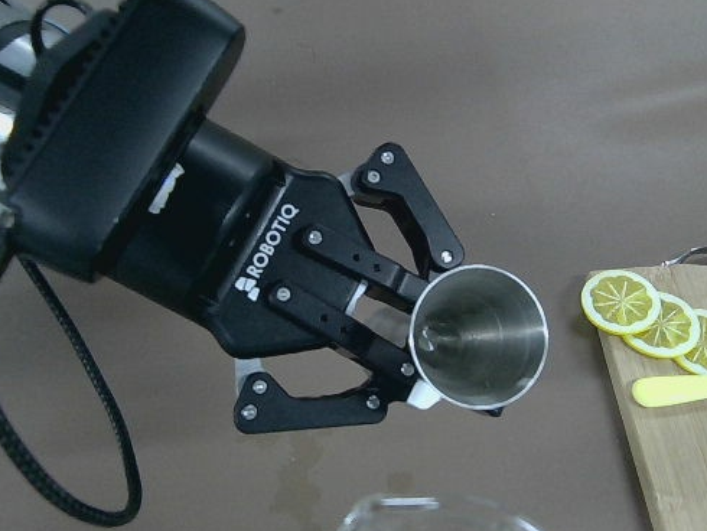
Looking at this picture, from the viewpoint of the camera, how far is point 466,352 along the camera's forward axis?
283 millimetres

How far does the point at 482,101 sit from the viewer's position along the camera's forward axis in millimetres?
669

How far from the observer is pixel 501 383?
257 mm

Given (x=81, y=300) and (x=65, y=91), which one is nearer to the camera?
(x=65, y=91)

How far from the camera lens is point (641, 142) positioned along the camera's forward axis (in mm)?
628

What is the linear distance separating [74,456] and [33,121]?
1.140ft

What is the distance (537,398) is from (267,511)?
0.696 feet

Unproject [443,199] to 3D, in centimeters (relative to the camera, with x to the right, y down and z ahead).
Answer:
(8.2, -5.9, 60.3)

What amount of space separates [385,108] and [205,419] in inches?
13.86

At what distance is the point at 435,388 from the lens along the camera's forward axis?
257mm

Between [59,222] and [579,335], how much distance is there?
416 millimetres

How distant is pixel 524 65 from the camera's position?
0.696 metres

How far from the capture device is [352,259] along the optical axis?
263 mm

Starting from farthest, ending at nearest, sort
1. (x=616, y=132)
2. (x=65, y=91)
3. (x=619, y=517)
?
1. (x=616, y=132)
2. (x=619, y=517)
3. (x=65, y=91)

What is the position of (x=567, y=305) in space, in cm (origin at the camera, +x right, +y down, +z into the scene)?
(17.4, 3.2, 53.5)

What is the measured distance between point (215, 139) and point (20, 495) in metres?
0.362

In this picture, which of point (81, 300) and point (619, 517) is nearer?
point (619, 517)

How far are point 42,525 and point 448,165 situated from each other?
442mm

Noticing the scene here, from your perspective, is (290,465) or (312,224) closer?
(312,224)

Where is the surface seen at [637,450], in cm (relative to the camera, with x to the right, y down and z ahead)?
(19.7, 12.9, 45.4)

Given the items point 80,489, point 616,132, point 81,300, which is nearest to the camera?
point 80,489

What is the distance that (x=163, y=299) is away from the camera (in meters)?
0.254

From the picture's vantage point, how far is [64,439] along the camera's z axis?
0.497 m
